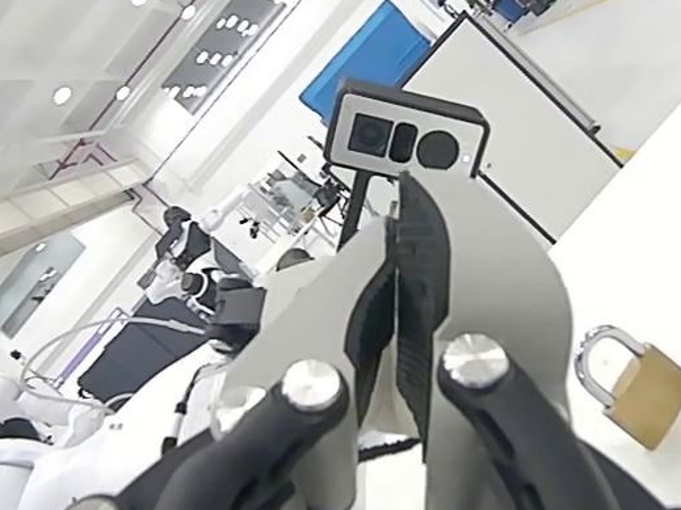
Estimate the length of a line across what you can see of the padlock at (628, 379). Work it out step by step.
True size ≈ 4.2 cm
Edges: (605, 413), (652, 346)
Size in pixels = √((652 - 605)² + (413 - 346)²) = 82 px
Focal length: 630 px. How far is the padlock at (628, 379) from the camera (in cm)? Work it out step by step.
Depth = focal length · true size / size in pixels = 630 · 4.2 / 82 = 32.3 cm
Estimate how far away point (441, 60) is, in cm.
194.2
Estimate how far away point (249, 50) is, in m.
5.840
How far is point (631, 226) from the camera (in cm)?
48.9
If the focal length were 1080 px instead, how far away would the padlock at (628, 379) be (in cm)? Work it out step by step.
Depth = focal length · true size / size in pixels = 1080 · 4.2 / 82 = 55.3 cm
